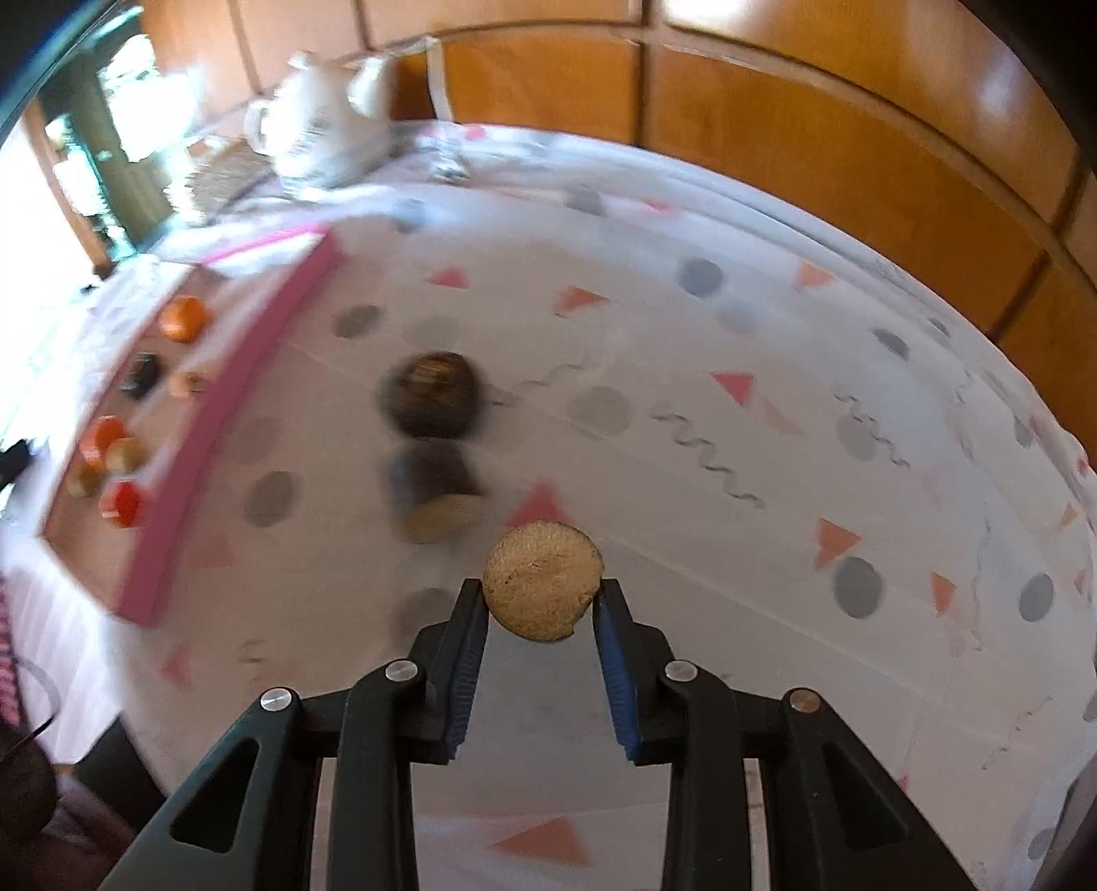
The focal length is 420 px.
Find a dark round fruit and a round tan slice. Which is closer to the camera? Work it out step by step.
Dark round fruit: pixel (432, 397), depth: about 17.5 cm
Round tan slice: pixel (542, 574), depth: about 11.1 cm
Depths: 11.1 < 17.5
Closer to the camera: round tan slice
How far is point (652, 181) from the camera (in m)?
0.284
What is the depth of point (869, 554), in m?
0.155
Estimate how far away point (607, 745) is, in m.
0.131
